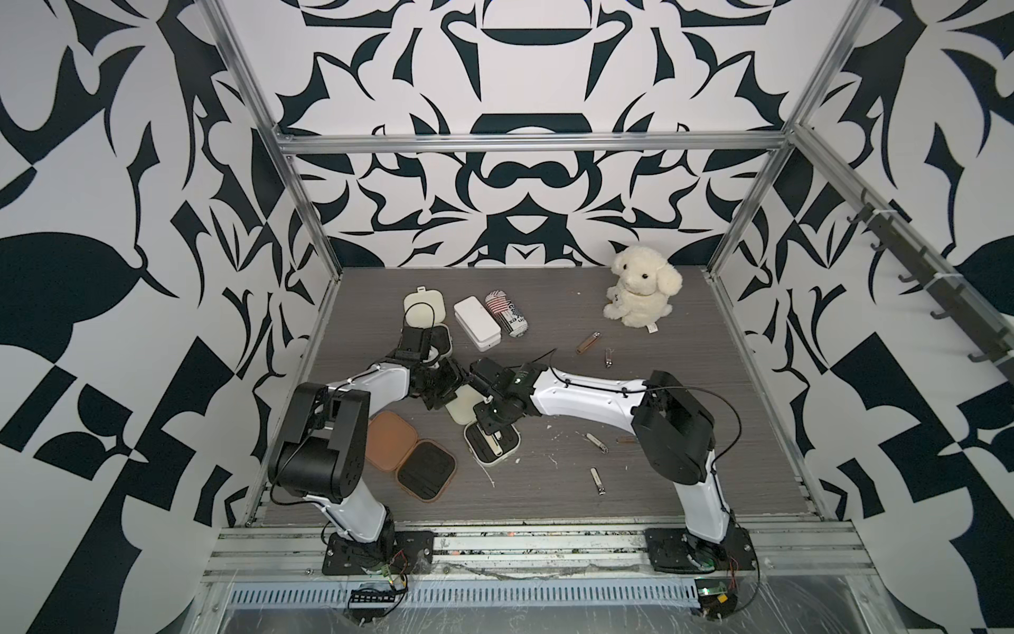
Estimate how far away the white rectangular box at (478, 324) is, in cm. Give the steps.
Physical size ≈ 16.2 cm
Edge pixels: (462, 299), (495, 348)
Size in pixels = √((495 − 462)² + (348 − 299)²) = 59 px
Focal length ≈ 400 px
Depth = focal length × physical size / size in pixels = 400 × 16.2 / 59 = 109.8 cm
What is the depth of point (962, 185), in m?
0.599
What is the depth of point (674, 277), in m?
0.945
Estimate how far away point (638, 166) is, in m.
1.019
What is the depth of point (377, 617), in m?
0.693
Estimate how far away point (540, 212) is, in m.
1.123
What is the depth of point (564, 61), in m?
0.820
